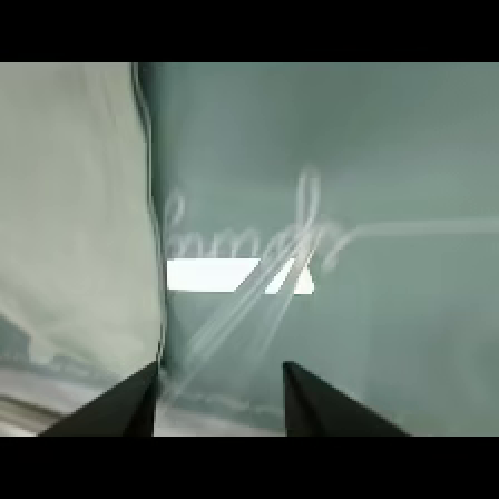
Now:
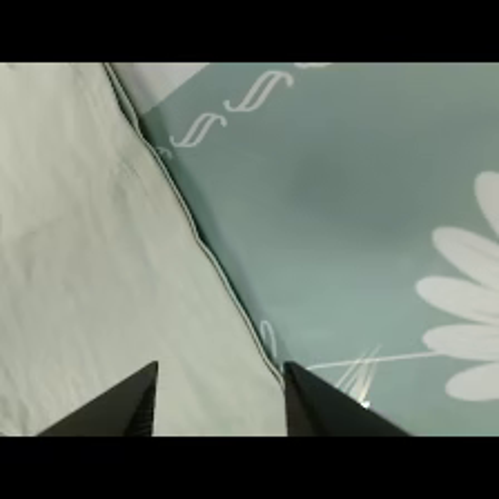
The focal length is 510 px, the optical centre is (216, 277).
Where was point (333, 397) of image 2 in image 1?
on the gripper
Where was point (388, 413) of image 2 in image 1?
[434, 300]
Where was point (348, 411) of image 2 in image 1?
on the gripper
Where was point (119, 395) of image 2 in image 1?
on the gripper
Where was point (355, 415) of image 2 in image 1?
on the gripper
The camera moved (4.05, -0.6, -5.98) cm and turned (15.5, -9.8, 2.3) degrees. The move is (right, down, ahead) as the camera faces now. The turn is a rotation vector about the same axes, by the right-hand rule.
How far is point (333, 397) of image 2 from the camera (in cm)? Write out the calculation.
Match in image 1: it moves with the camera, so can't triangulate
Depth by eye ≈ 15.9 cm
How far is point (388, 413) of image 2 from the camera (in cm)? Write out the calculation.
Match in image 1: (434, 300)
Lens distortion: small
Without the rotation = (434, 300) rotated by (-15.5, 9.8, -2.3) degrees = (566, 441)
Disparity in x = 566 - 388 = 178 px
Pixels from centre = 566 - 216 = 350 px
Depth = (focal length * move right - pixels from centre * move ahead) / disparity = (510 * 4.05 - 350 * (-5.98)) / 178 = (2065.5 - (-2093)) / 178 = 4158.5 / 178 = 23.4 cm
